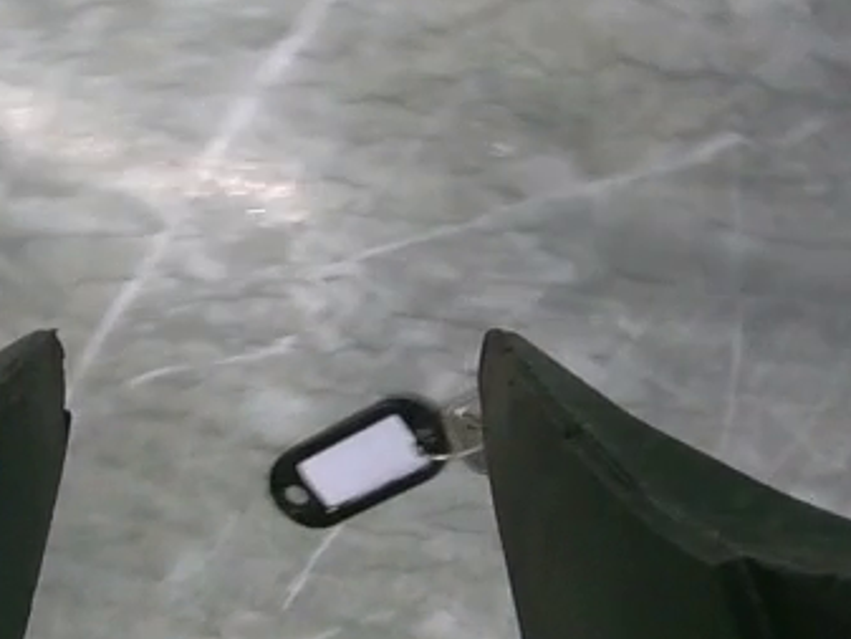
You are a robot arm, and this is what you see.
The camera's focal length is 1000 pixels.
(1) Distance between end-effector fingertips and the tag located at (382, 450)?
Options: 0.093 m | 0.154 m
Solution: 0.093 m
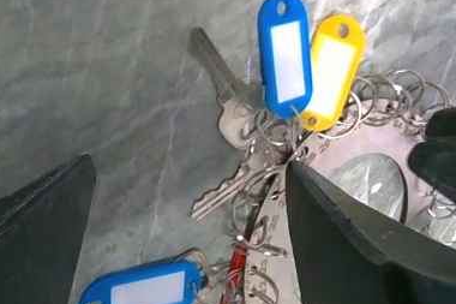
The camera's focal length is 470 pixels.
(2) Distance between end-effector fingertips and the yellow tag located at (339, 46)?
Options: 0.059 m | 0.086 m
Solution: 0.086 m
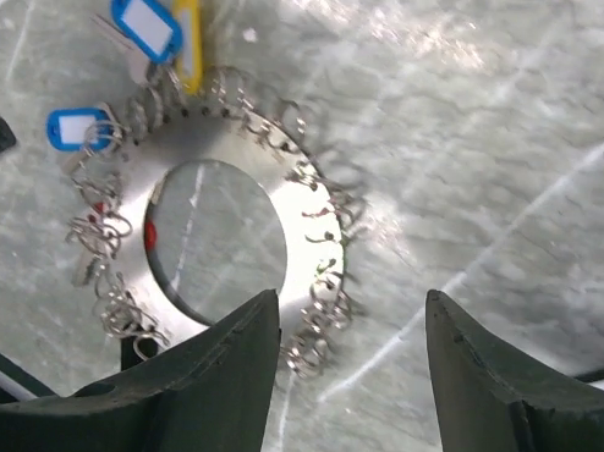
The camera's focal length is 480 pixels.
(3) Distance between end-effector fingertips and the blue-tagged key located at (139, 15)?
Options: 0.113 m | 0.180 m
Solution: 0.180 m
